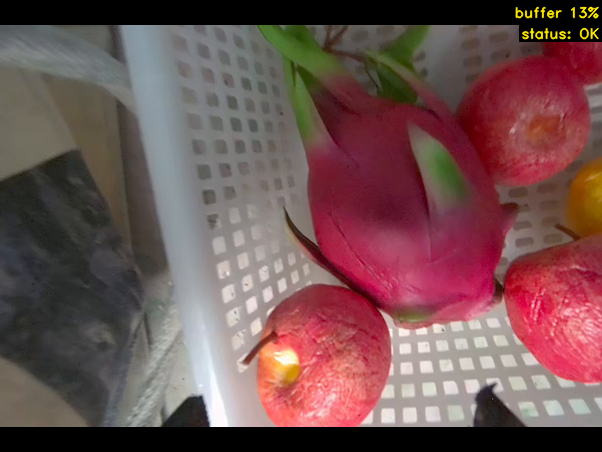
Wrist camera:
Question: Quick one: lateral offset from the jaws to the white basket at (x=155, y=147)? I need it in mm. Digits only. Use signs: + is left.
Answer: 69

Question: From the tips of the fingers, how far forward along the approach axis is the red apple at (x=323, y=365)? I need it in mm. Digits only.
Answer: 38

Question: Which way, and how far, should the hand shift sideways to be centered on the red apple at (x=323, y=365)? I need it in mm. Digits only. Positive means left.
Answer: 2

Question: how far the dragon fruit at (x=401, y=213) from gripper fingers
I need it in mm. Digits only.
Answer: 74

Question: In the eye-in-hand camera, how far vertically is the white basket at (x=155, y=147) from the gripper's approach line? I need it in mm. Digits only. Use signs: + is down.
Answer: -41

